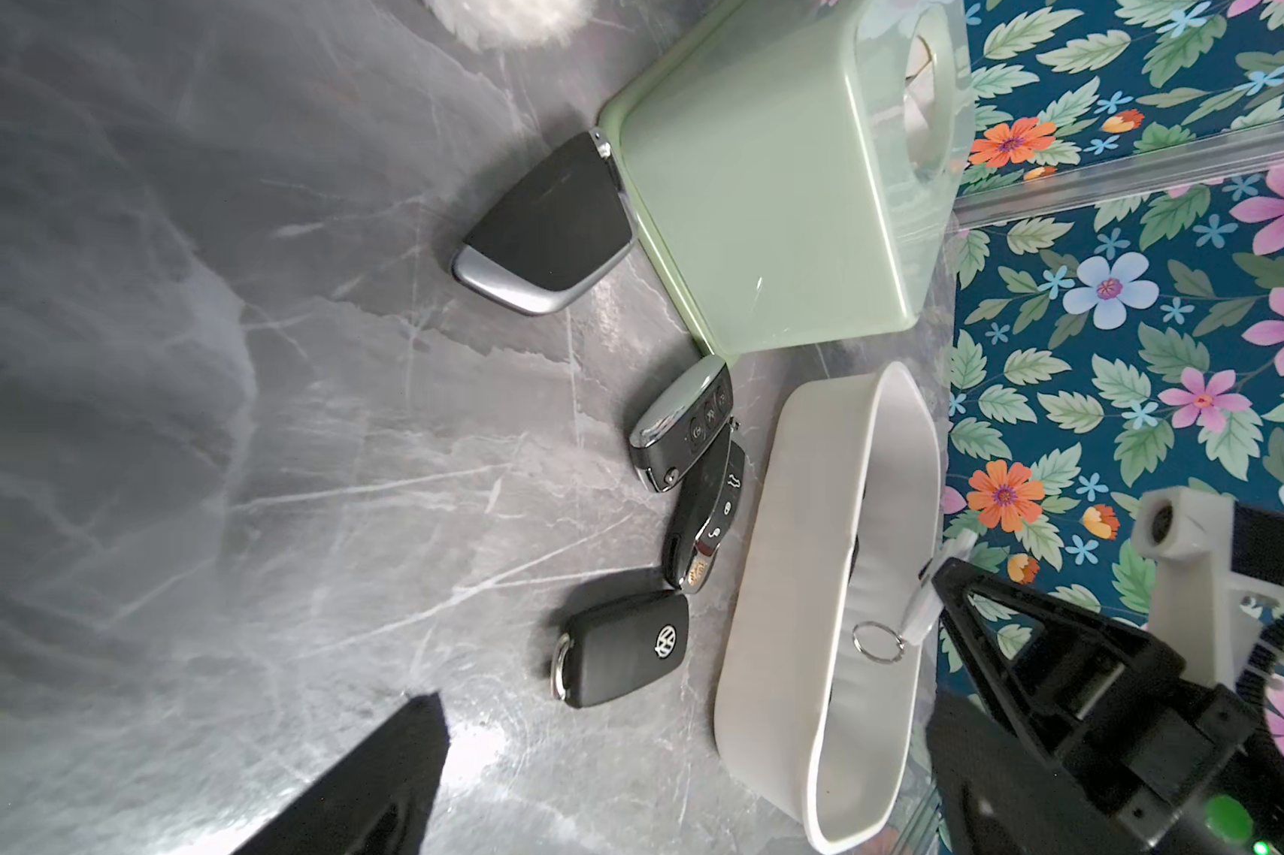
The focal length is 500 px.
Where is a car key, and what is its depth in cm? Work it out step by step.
Position in the image: (624, 642)
Edges: (607, 603), (632, 691)
Size in the image = √((632 − 607)² + (691 − 603)²) = 91 px
Real size ≈ 3.6 cm
Distance = focal length × real size / size in the image = 500 × 3.6 / 91 = 19.8 cm
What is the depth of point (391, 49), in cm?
14.1
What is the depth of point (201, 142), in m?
0.11
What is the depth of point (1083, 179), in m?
0.63
